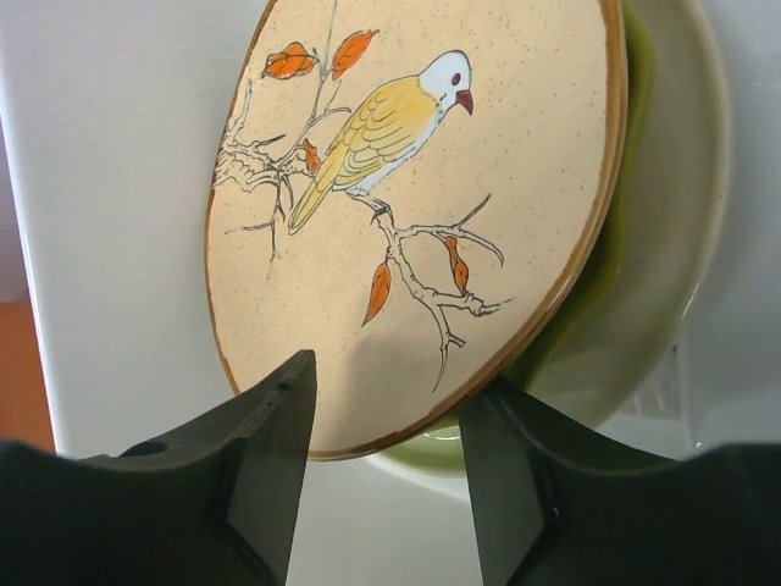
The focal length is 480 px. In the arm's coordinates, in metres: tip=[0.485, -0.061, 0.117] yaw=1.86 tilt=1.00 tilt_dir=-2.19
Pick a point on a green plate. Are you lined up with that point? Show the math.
Green plate: pixel (435, 452)
Where the gripper would land, going straight down: (386, 360)
Offset right in the picture ≈ -0.002 m
Offset up in the picture ≈ -0.040 m
Picture right, in the arm's axes = (cos(yaw), sin(yaw)) = (cos(1.86), sin(1.86)) = (-0.285, 0.958)
Picture up, in the arm's axes = (-sin(yaw), cos(yaw)) = (-0.958, -0.285)
Move = offset right × picture right + offset up × picture up = -0.002 × (-0.285, 0.958) + (-0.040) × (-0.958, -0.285) = (0.039, 0.009) m
Target = tip + move = (0.485, -0.061) + (0.039, 0.009) = (0.524, -0.052) m
Distance to move = √(0.039² + 0.009²) = 0.040 m
Lined up (within 0.02 m)? 0.040 ≥ 0.02, so no
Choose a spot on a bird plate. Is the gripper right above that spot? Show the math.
Bird plate: pixel (419, 158)
Where the gripper would land, going straight down: (386, 360)
Offset right in the picture ≈ 0.010 m
Offset up in the picture ≈ 0.060 m
Picture right, in the arm's axes = (cos(yaw), sin(yaw)) = (cos(1.86), sin(1.86)) = (-0.285, 0.958)
Picture up, in the arm's axes = (-sin(yaw), cos(yaw)) = (-0.958, -0.285)
Move = offset right × picture right + offset up × picture up = 0.010 × (-0.285, 0.958) + 0.060 × (-0.958, -0.285) = (-0.060, -0.008) m
Target = tip + move = (0.485, -0.061) + (-0.060, -0.008) = (0.425, -0.069) m
Distance to move = √((-0.060)² + (-0.008)²) = 0.061 m
Lined up (within 0.02 m)? 0.061 ≥ 0.02, so no
